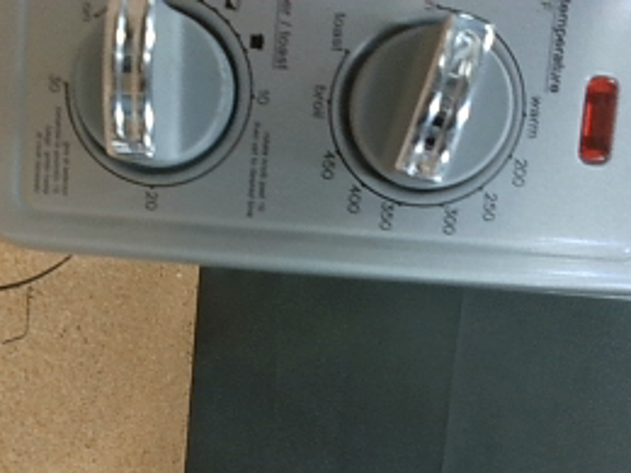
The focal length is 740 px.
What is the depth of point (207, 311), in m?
0.561
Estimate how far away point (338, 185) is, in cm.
16.9
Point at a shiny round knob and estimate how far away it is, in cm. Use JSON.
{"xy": [433, 103], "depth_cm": 14.5}
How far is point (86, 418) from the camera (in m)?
0.407
